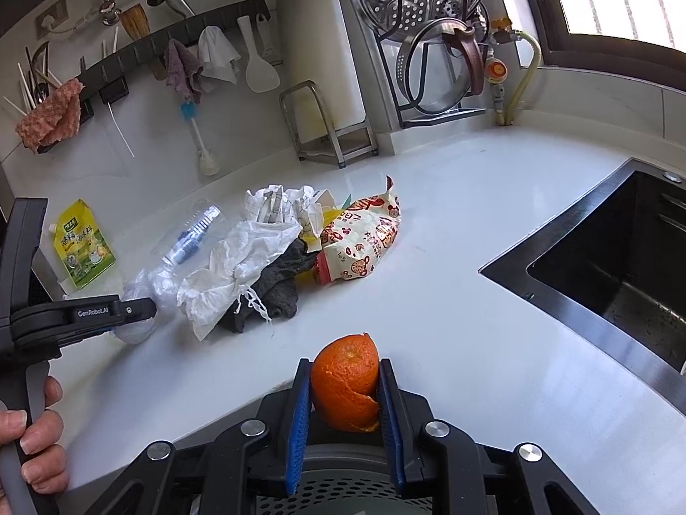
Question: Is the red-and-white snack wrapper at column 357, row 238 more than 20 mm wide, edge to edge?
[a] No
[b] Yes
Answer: b

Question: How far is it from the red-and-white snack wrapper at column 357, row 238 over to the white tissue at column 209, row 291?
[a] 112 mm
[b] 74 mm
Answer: a

